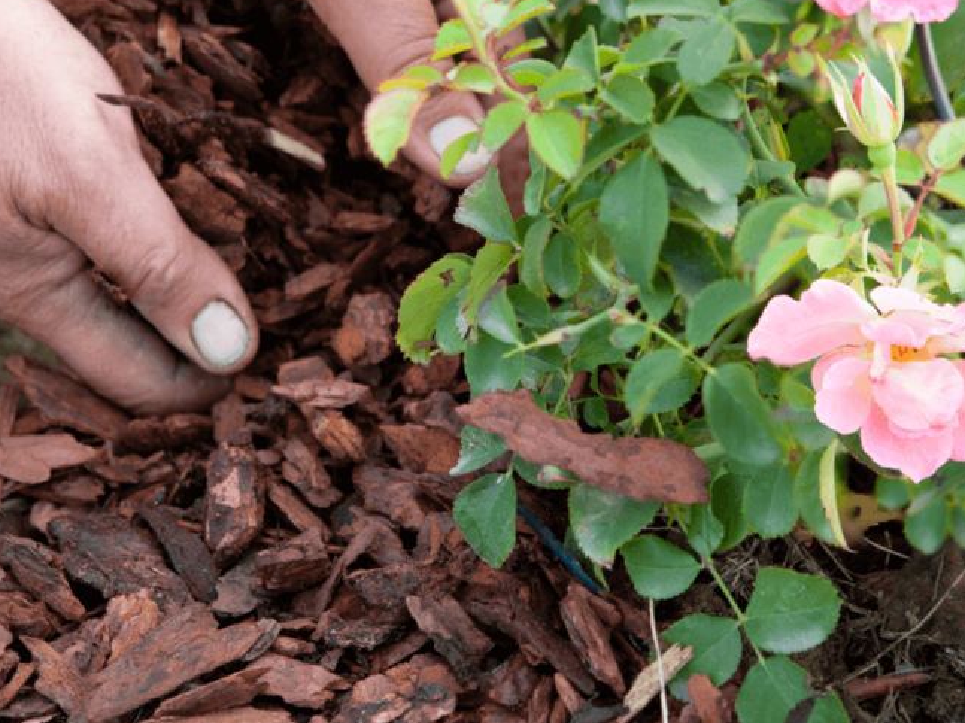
The object referred to as the piece of bark located at (591, 450) is roughly three inches long.
The piece of bark located at (591, 450) lies at roughly seventeen inches from the camera.
